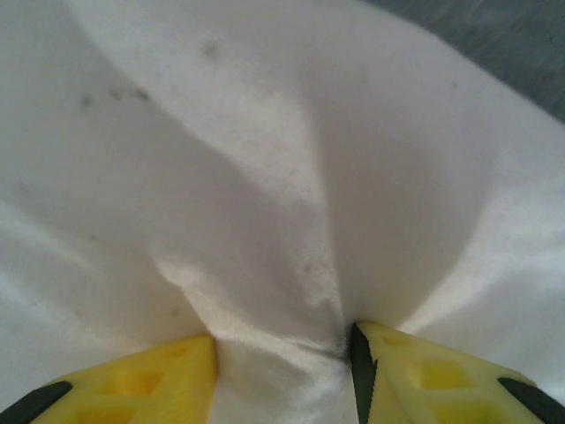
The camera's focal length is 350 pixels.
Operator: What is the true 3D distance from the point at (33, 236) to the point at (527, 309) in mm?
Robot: Close to 133 mm.
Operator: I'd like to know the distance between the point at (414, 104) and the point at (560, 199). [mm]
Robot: approx 47 mm
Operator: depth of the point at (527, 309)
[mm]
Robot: Roughly 97 mm from the viewpoint.
